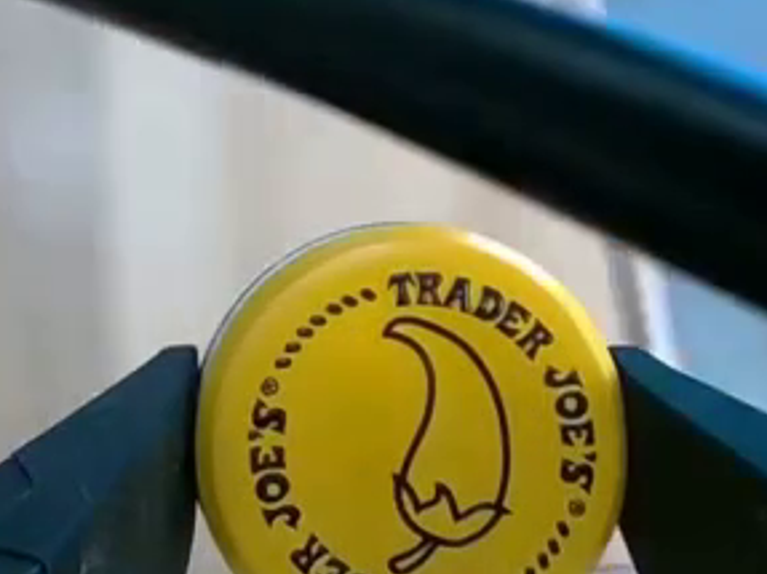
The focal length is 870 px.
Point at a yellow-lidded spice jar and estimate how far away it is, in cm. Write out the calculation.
Pixel: (407, 449)
Endpoints: (199, 445), (624, 445)
Apparent size = 624 − 199 = 425 px
Physical size ≈ 4.3 cm
Depth = focal length × physical size / apparent size = 870 × 4.3 / 425 = 8.8 cm
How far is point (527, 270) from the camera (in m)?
0.09
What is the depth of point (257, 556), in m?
0.09
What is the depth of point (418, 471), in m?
0.09
